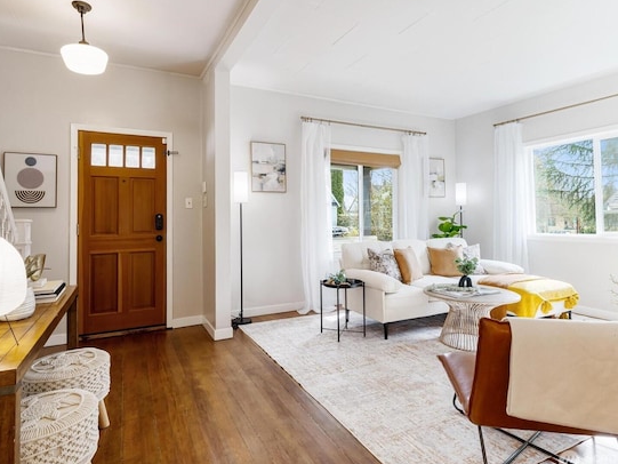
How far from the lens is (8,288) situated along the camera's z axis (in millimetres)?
1224

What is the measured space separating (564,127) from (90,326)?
19.2ft

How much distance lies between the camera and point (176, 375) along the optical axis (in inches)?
104

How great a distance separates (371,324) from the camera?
391cm

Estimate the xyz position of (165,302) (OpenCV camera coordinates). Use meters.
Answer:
(-1.55, 0.76, 3.78)

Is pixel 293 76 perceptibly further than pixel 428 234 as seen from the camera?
No

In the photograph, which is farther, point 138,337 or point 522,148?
point 522,148

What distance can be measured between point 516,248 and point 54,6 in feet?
18.3

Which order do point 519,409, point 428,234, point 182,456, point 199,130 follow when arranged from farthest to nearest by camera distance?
1. point 428,234
2. point 199,130
3. point 182,456
4. point 519,409

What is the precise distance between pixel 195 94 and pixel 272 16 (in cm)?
148

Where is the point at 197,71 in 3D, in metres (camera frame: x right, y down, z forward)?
(-1.20, -1.72, 3.80)

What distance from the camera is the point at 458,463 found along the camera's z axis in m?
1.68

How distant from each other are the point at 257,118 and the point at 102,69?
1.97m

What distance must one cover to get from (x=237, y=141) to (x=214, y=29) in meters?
1.39

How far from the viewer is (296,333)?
3.61 m

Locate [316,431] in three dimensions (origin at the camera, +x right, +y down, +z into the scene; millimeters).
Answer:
(42, 1088, 1940)

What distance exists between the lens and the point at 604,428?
136 cm

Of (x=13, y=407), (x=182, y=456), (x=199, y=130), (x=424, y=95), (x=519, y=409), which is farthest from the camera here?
(x=424, y=95)

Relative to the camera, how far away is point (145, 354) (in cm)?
305

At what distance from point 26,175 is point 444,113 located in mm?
5380

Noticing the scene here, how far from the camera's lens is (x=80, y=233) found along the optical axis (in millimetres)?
3408

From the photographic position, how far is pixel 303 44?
3.27 m

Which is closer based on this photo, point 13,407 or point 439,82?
point 13,407
